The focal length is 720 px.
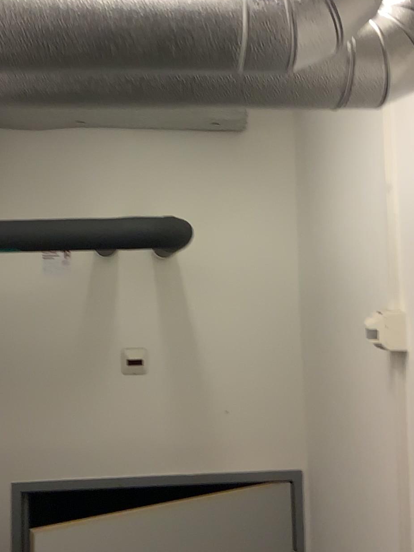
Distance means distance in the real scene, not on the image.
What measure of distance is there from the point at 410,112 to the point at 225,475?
1426 millimetres

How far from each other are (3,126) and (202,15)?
165 cm

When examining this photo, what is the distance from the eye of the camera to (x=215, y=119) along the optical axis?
253 cm

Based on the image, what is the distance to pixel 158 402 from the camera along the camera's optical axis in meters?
2.53

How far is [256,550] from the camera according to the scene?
2.50 meters

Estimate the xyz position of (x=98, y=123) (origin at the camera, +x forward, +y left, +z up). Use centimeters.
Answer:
(245, 38, 53)

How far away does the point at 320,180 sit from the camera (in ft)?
7.39

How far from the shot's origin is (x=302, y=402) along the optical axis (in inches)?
100

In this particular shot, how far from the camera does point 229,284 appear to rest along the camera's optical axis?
2572 mm

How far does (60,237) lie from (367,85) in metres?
0.87

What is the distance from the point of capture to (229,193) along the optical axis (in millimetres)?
2567

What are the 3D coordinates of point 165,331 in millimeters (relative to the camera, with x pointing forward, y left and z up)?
(2530, 147, -193)

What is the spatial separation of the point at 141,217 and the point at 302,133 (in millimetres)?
612

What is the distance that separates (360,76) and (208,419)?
1.68 m

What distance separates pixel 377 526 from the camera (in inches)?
71.9

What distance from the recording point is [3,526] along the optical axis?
2.44 meters

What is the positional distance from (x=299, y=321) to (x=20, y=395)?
99 cm

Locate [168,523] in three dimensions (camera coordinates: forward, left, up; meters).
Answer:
(2.33, 0.12, -0.78)
